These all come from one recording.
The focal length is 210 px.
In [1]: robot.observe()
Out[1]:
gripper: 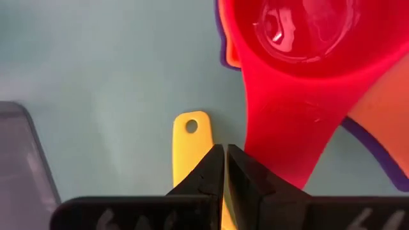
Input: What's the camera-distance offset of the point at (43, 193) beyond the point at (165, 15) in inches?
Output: 1.9 inches.
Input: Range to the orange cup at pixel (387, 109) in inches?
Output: 4.2 inches.
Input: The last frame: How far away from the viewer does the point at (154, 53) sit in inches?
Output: 6.3 inches.
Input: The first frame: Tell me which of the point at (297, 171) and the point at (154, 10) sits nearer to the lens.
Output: The point at (297, 171).
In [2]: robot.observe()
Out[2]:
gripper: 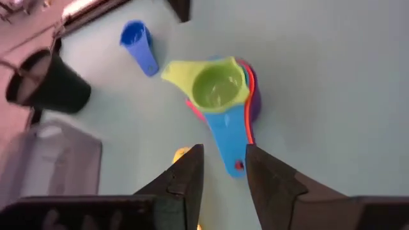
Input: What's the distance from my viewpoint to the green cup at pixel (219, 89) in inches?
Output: 10.0 inches.
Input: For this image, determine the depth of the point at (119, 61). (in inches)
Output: 17.1 inches.
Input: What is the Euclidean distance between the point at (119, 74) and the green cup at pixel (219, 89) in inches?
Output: 10.1 inches.
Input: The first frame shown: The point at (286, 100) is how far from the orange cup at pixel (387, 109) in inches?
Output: 2.5 inches.
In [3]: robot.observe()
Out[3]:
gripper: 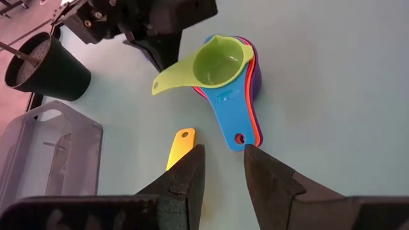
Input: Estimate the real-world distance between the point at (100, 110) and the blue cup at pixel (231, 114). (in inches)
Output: 11.2 inches.
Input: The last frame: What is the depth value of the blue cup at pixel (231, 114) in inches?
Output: 8.1 inches.
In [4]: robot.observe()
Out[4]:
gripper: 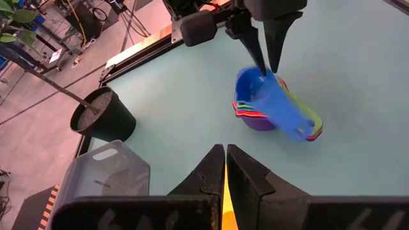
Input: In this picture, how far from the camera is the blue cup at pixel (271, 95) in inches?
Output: 10.8 inches.
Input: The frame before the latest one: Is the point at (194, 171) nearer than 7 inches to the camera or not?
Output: Yes.
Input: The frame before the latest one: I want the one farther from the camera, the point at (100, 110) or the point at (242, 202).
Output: The point at (100, 110).
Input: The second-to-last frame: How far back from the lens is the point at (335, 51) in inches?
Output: 9.7 inches.
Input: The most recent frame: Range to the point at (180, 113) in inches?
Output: 17.7 inches.
